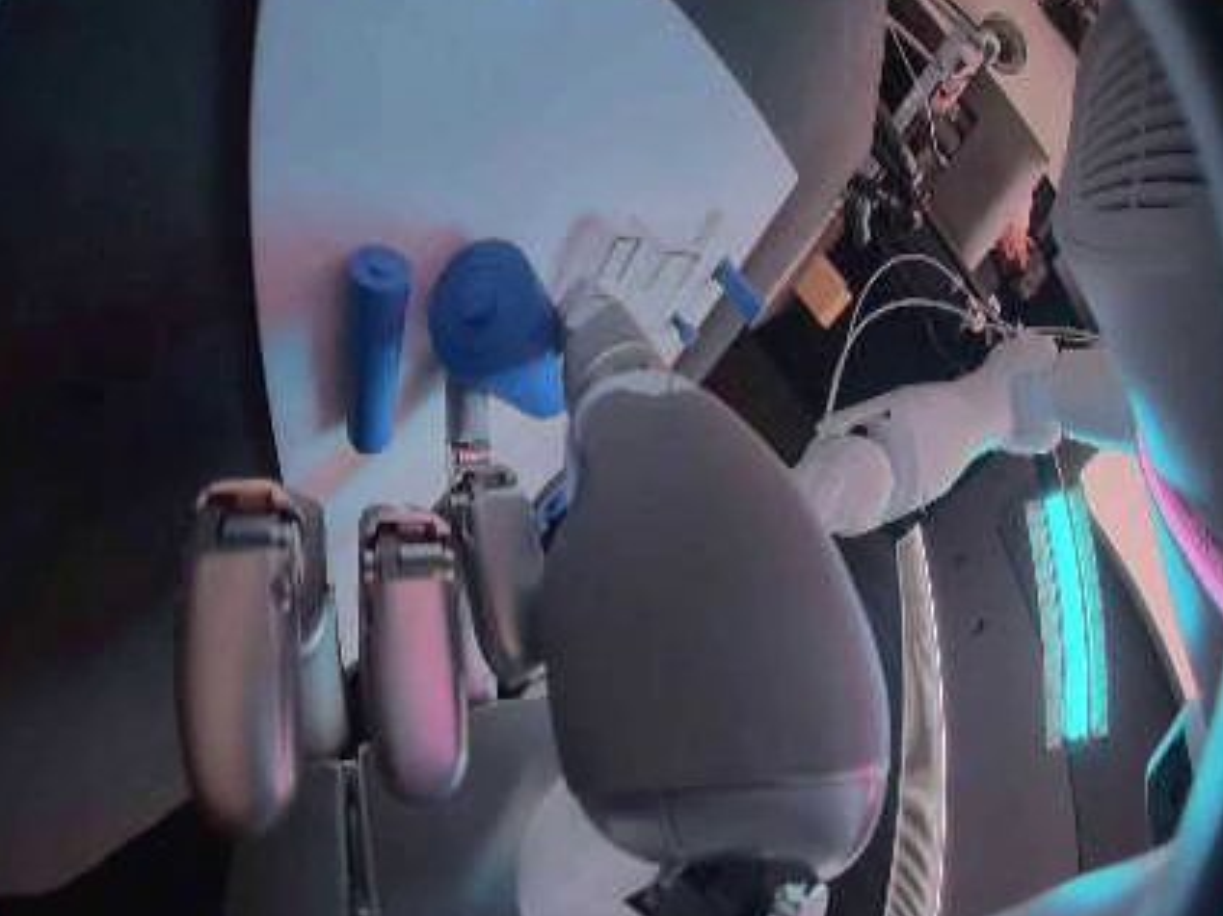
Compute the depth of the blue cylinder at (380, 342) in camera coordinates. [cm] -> 8.3cm
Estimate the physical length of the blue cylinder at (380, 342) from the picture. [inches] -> 1.9in
